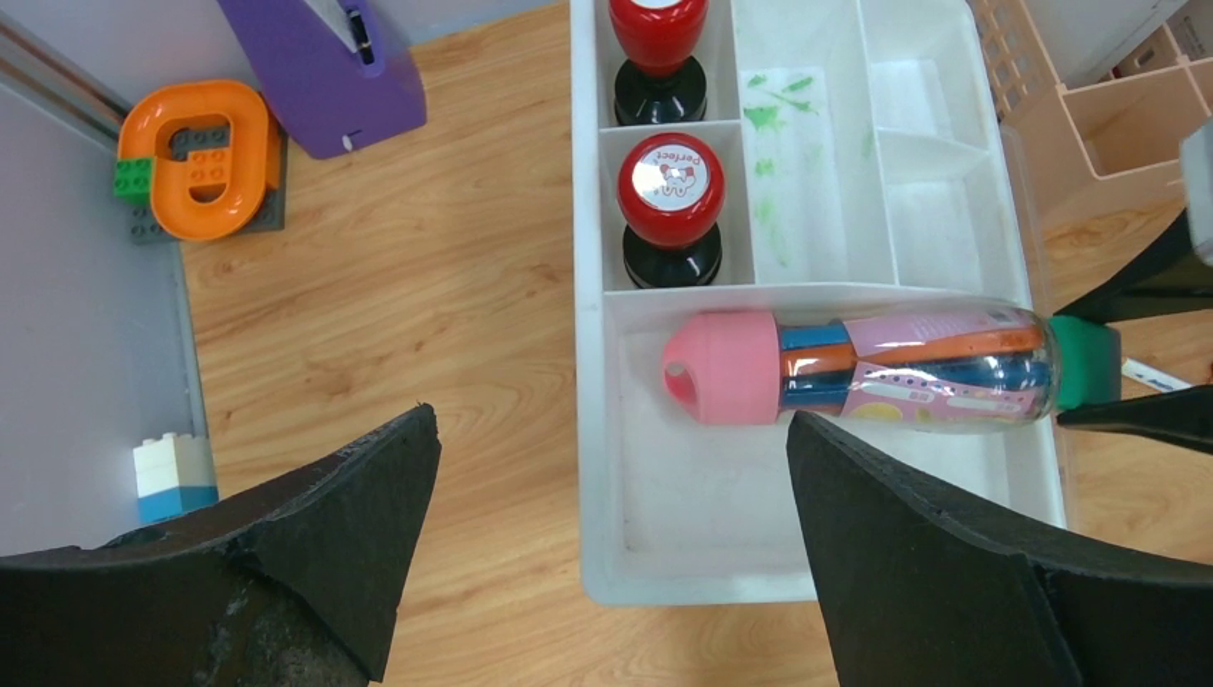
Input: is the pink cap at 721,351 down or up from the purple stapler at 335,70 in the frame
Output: Down
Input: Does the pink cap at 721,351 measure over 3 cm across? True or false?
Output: True
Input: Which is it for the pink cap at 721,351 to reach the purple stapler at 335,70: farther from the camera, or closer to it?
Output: Farther
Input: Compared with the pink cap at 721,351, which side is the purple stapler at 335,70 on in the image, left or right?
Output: Left
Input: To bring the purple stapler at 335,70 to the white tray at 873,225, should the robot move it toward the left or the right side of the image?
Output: Right
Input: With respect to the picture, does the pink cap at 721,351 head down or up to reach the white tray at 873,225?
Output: Up
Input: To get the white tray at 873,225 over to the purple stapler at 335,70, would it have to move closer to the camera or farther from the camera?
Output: Farther
